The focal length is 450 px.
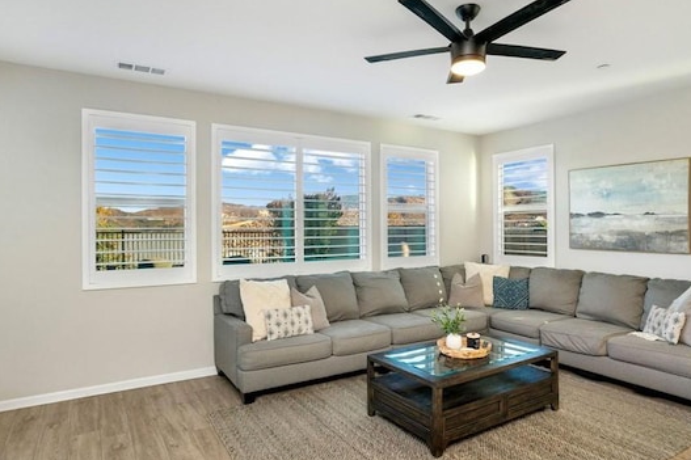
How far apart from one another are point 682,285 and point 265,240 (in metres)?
4.04

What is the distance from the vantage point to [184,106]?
4443 mm

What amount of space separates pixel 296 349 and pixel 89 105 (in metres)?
2.76

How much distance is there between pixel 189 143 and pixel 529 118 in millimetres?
3900

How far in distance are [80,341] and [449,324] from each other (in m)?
3.11

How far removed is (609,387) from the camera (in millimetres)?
3840

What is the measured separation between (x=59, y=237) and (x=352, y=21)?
3.00 meters

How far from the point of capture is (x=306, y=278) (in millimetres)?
4731

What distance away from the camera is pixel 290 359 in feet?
12.7

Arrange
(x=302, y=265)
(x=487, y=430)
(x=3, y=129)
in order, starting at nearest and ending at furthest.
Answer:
(x=487, y=430) → (x=3, y=129) → (x=302, y=265)

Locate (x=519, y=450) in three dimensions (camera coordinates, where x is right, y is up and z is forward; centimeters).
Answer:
(110, -139, 283)

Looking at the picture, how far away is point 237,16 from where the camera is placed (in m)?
2.89

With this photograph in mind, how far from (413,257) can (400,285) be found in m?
0.74

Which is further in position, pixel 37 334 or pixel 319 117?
pixel 319 117

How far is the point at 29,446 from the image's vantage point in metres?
3.15

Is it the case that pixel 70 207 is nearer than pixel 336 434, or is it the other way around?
pixel 336 434

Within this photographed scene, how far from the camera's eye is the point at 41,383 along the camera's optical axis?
391cm

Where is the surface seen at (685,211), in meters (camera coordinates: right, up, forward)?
(3.26, 0.18, 4.17)

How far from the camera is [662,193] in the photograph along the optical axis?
4342 millimetres

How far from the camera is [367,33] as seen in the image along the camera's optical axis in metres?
3.08

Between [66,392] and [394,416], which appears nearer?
[394,416]

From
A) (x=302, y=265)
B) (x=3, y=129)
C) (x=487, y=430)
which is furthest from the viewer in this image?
(x=302, y=265)

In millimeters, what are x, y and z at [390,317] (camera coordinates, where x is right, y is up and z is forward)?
(479, -930, 4815)
